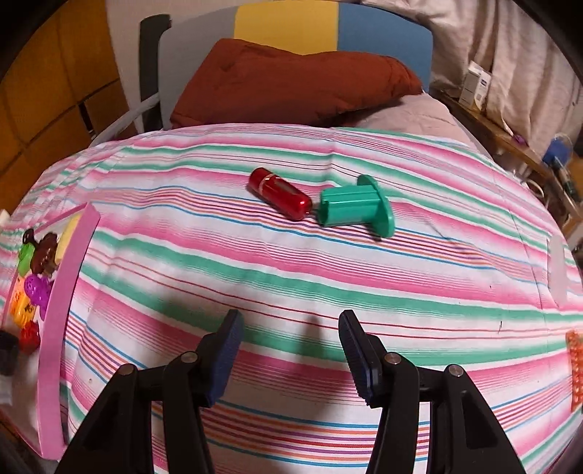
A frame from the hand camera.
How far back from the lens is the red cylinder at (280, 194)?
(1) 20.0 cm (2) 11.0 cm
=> 1
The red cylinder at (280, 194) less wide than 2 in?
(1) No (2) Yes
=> 2
